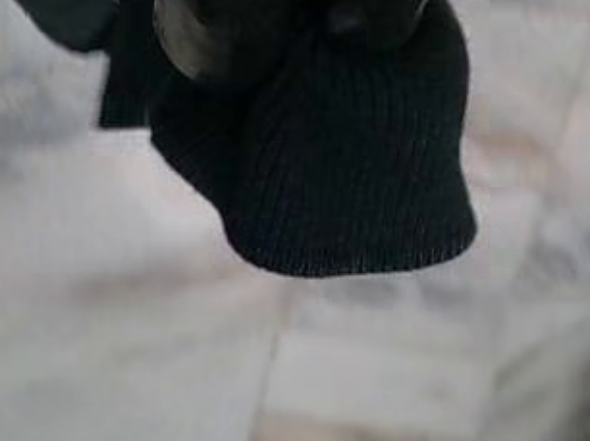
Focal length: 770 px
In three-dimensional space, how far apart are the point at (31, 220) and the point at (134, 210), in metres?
0.094 meters.
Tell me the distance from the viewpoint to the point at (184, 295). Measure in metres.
0.800 meters.
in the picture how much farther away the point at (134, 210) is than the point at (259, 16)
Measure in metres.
0.665 meters.
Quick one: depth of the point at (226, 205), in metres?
0.107 meters.
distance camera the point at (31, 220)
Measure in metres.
0.713 meters.
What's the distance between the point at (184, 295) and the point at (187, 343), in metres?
0.061 meters.
